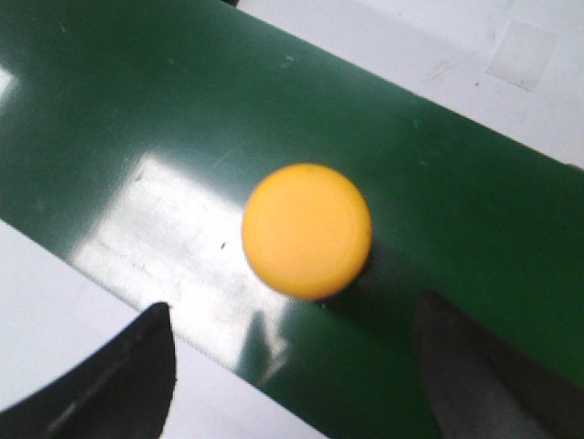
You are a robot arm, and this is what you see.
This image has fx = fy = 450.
Q1. Tell me the distance between the camera and the spot at 268,190. Round it. Spell it out.
A1. Thirteen centimetres

Q2. Looking at this photo, what's the depth of the spot at 254,400? Round it. Spell it out.
A2. Twenty-six centimetres

Q3. Give me the range from the camera to the spot at 92,203. Round it. Spell it out.
A3. Twenty-two centimetres

Q4. Need to know if the spot at 303,423 is further from the camera than the spot at 249,358. (Y/N)
A4. Y

